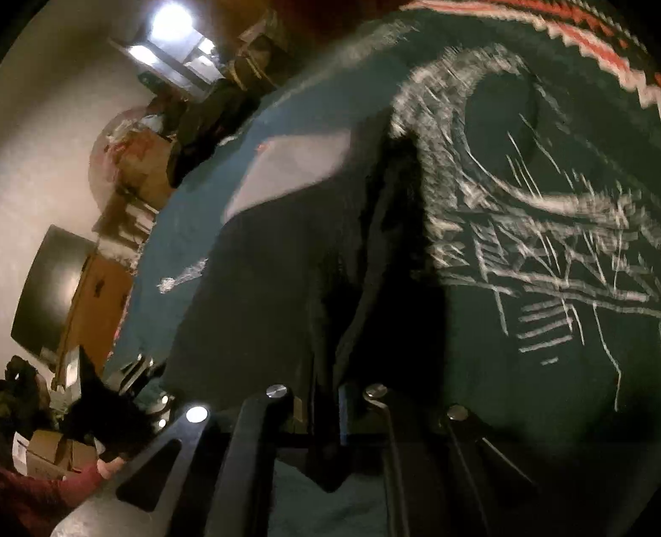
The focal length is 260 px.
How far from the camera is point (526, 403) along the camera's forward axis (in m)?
0.088

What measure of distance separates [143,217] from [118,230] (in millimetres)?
219

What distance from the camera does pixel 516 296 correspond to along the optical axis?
0.115 metres

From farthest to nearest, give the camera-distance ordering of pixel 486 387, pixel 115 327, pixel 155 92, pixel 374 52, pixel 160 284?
1. pixel 155 92
2. pixel 115 327
3. pixel 160 284
4. pixel 374 52
5. pixel 486 387

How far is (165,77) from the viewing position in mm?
1449

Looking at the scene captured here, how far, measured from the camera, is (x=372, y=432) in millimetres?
67

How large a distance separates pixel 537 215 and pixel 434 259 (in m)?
0.076

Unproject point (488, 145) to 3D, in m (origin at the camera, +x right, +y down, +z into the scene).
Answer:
(0.123, -0.096, 0.158)

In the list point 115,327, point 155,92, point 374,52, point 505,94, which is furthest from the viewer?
point 155,92

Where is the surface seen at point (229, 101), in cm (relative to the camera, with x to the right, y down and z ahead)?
(-36.3, -61.0, 75.2)

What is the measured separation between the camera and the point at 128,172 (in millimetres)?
1344

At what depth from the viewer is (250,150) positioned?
553 mm

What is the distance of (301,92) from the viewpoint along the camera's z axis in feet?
1.871

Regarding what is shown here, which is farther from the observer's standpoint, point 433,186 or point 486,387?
point 433,186

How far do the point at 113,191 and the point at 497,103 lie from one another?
2.095m

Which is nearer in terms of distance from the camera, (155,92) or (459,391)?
(459,391)

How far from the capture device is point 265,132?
55.3 cm

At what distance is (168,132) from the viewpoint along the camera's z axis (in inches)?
63.95

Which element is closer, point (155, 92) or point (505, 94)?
point (505, 94)

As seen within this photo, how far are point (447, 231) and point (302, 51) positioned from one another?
3.635 feet

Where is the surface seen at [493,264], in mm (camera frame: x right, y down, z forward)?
(96, -3, 132)

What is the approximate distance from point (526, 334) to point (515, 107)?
0.183 metres

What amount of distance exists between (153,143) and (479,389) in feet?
7.250
